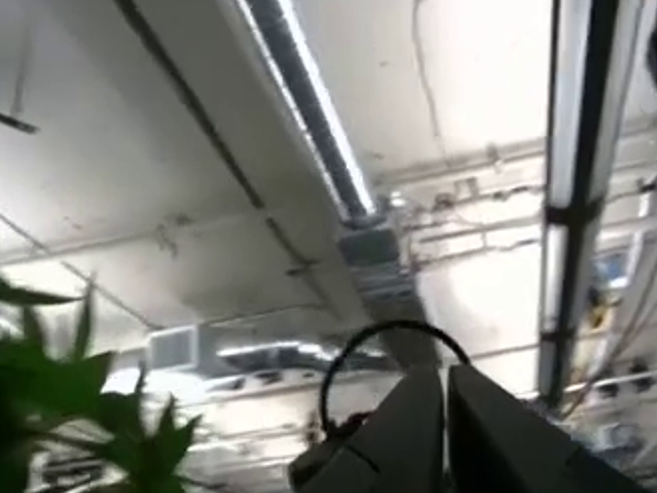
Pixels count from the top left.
<question>Say whether the surface at (169, 267) is located less than 2 m from the camera that shot this.</question>
<answer>no</answer>
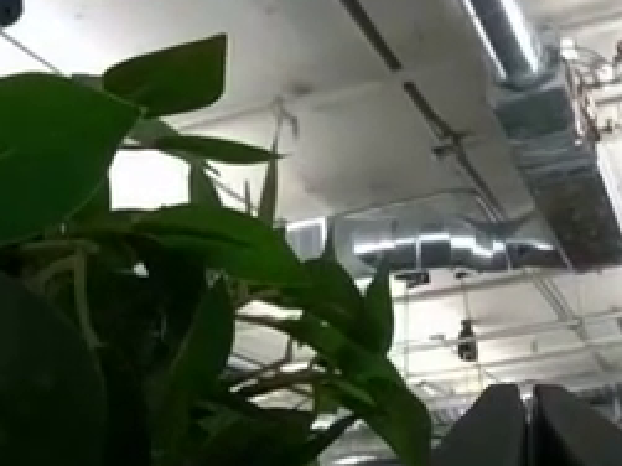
<question>Say whether the surface at (278, 23) is located less than 2 m from the camera that shot this.</question>
<answer>no</answer>
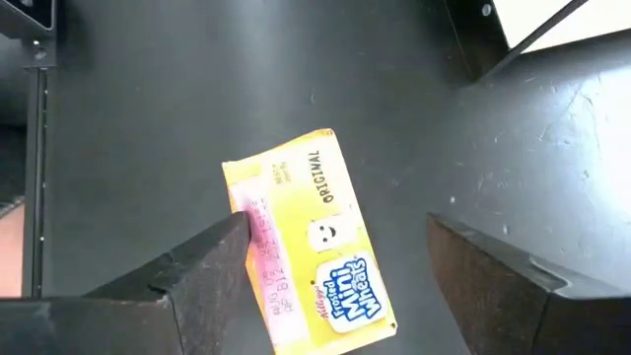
<question>Say whether the surface at (144, 84) is located less than 0.3 m from the camera that shot this.</question>
<answer>yes</answer>
